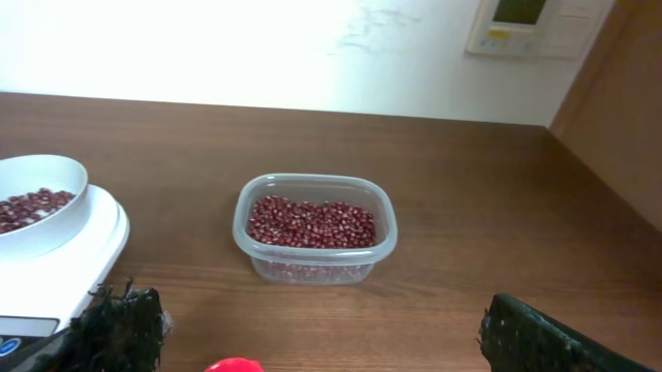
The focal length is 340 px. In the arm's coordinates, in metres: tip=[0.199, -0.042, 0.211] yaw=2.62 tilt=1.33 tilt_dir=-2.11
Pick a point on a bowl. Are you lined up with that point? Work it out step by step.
Bowl: pixel (291, 265)
Spot straight below the gripper: below the picture
Gap right in the picture: about -0.021 m
Gap up in the picture: about 0.154 m
Picture right, in the arm's axes = (cos(yaw), sin(yaw)) = (cos(2.62), sin(2.62)) = (-0.867, 0.498)
Picture up, in the arm's axes = (-sin(yaw), cos(yaw)) = (-0.498, -0.867)
Move = gap right * picture right + gap up * picture up = -0.021 * (-0.867, 0.498) + 0.154 * (-0.498, -0.867) = (-0.058, -0.144) m
Target = tip + move = (0.199, -0.042) + (-0.058, -0.144) = (0.141, -0.186) m
Length of the move = sqrt((-0.058)^2 + (-0.144)^2) = 0.155 m
Lined up (within 0.02 m)? 0.155 >= 0.02, so no
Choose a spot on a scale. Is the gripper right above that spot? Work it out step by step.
Scale: pixel (49, 280)
Spot straight below the gripper: below the picture
Gap right in the picture: about -0.241 m
Gap up in the picture: about 0.130 m
Picture right, in the arm's axes = (cos(yaw), sin(yaw)) = (cos(2.62), sin(2.62)) = (-0.867, 0.498)
Picture up, in the arm's axes = (-sin(yaw), cos(yaw)) = (-0.498, -0.867)
Move = gap right * picture right + gap up * picture up = -0.241 * (-0.867, 0.498) + 0.130 * (-0.498, -0.867) = (0.144, -0.233) m
Target = tip + move = (0.199, -0.042) + (0.144, -0.233) = (0.343, -0.275) m
Length of the move = sqrt(0.144^2 + (-0.233)^2) = 0.274 m
Lined up (within 0.02 m)? 0.274 >= 0.02, so no
